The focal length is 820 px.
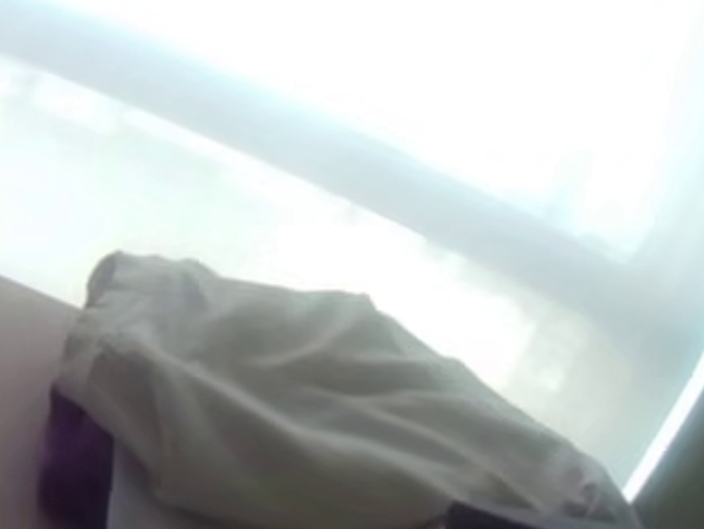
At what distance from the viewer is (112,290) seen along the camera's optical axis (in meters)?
0.38

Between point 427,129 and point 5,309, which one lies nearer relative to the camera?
point 5,309

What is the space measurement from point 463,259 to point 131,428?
0.46 m

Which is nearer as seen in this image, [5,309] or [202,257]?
[5,309]

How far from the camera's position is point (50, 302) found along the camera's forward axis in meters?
0.52

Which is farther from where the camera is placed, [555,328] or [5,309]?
[555,328]

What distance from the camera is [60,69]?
61.9 cm

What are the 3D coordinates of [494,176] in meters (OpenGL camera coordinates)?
(0.125, 0.076, -0.701)

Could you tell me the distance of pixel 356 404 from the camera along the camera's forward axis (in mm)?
398

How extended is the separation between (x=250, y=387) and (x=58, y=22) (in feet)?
1.28

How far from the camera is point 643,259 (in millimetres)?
746

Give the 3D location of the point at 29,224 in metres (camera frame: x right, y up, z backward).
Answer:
(-0.269, 0.036, -0.646)

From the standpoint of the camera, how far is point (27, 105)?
622 mm

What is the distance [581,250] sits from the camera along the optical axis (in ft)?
2.41

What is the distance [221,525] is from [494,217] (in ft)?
1.53

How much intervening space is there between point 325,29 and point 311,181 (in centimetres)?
12.7

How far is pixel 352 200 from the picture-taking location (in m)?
0.69

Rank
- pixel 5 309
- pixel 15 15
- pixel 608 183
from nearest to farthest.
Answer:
pixel 5 309
pixel 15 15
pixel 608 183

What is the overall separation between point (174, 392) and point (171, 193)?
0.38 m

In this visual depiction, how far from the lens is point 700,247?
75.1cm

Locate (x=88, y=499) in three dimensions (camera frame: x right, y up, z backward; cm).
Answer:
(-10.9, -9.9, -32.0)

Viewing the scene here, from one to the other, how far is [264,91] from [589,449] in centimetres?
47.6

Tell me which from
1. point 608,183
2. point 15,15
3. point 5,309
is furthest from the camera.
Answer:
point 608,183
